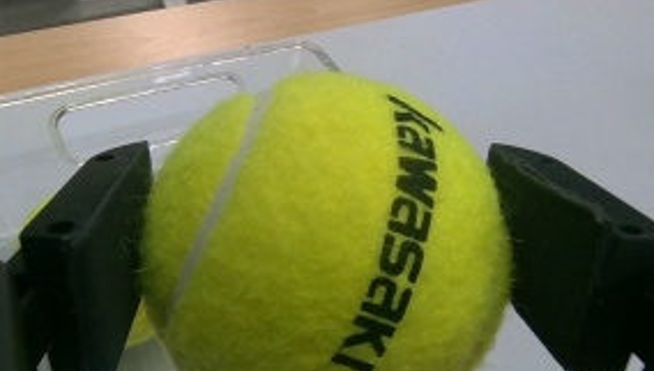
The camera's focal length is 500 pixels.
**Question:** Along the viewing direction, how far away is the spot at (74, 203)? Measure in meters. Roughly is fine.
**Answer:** Estimated at 0.08 meters.

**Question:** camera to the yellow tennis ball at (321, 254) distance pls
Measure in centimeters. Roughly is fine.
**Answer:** Approximately 7 centimeters.

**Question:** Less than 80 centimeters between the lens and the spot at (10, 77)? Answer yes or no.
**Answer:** Yes

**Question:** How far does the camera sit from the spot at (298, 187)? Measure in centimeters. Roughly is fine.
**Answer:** 8 centimeters from the camera.

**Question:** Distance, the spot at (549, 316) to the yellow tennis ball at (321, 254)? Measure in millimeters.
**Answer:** roughly 45 millimeters

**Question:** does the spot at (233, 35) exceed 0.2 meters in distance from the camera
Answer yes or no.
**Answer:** Yes

